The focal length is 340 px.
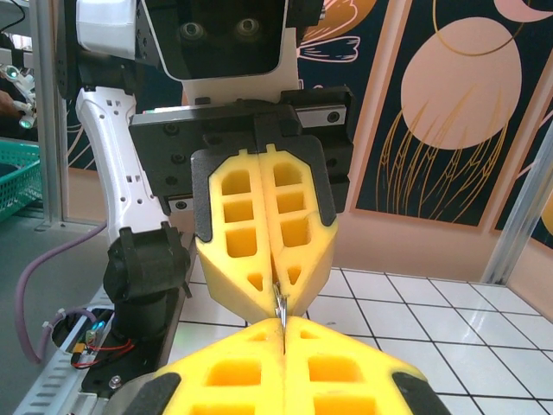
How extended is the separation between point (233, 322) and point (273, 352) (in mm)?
457

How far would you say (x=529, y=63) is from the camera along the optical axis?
0.677 meters

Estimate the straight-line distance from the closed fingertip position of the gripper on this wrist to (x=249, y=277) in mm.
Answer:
26

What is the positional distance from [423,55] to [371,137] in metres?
0.181

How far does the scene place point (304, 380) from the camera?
0.202 ft

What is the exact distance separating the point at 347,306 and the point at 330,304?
0.102ft

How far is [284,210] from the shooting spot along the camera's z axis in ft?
0.424

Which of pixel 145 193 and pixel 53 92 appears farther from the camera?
pixel 53 92

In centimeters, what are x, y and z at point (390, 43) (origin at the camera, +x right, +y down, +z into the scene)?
(21.6, -31.8, 64.3)

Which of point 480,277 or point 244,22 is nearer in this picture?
point 244,22

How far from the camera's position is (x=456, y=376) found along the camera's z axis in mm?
479

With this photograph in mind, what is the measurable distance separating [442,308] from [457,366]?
0.519 feet

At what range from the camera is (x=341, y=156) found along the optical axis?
17.2cm

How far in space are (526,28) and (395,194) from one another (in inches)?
15.70

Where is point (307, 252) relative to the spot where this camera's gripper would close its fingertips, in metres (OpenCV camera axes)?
(0.009, -0.020, 0.025)

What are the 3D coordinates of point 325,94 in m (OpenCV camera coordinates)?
(0.023, -0.055, 0.162)

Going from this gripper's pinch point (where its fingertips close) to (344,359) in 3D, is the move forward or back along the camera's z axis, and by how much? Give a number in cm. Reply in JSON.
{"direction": "back", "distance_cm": 2.3}

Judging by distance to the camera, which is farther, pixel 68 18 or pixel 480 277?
pixel 480 277

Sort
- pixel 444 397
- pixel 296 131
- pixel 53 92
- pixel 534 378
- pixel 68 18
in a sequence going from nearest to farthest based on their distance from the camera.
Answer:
pixel 296 131, pixel 68 18, pixel 444 397, pixel 534 378, pixel 53 92

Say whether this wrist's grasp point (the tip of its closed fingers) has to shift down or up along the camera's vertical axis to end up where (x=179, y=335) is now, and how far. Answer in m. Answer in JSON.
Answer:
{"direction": "down", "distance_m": 0.135}

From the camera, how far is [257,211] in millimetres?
123

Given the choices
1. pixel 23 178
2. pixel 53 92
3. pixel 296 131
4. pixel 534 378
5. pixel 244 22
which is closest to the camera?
pixel 244 22

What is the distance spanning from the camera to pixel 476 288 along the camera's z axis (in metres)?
0.740

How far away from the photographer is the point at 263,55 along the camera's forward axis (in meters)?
0.126

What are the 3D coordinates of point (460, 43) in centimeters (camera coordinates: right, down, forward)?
(35.8, -32.4, 65.5)

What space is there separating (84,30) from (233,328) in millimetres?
415

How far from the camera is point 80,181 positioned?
68.8 centimetres
